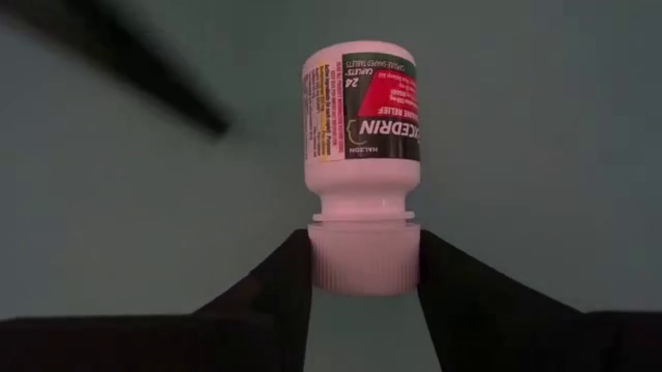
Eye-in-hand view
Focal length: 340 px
> What's the depth of the white bottle near <359, 72> in this frame? Answer in a sentence.
It's about 3.5 inches away.
> Along whichever side is longest, how long is the white bottle near <359, 72>? Tell me briefly.
2.6 inches or so.
> Grasp planning: width of the white bottle near <359, 72>? Tell me briefly.
About 1.3 inches across.
